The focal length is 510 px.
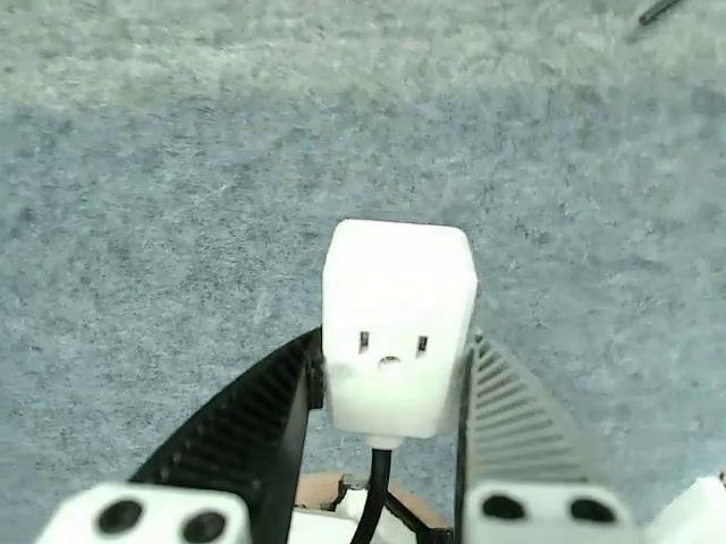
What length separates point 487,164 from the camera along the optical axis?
0.588 feet

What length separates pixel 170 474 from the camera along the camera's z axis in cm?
8.2

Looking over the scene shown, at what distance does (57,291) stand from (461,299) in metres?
0.184

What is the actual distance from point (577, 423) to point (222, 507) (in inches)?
8.14

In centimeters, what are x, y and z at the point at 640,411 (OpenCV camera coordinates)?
(12.6, 6.3, 23.4)

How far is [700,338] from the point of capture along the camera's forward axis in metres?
0.212

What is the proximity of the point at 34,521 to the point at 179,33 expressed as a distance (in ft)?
0.946

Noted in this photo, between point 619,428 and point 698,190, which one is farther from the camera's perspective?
point 619,428

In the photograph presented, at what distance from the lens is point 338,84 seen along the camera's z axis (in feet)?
0.552

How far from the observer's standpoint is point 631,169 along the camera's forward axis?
0.583 feet

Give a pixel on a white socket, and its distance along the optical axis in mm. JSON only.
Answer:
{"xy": [396, 289], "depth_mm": 102}

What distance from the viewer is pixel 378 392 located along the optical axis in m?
0.117

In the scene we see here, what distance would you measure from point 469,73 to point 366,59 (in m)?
0.033

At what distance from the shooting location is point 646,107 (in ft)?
0.550

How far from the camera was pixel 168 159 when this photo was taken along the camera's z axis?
0.600 ft

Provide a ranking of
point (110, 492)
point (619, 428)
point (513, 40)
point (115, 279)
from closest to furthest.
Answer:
point (110, 492), point (513, 40), point (115, 279), point (619, 428)

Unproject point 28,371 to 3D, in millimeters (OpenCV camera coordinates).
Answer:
(-153, 45, 235)
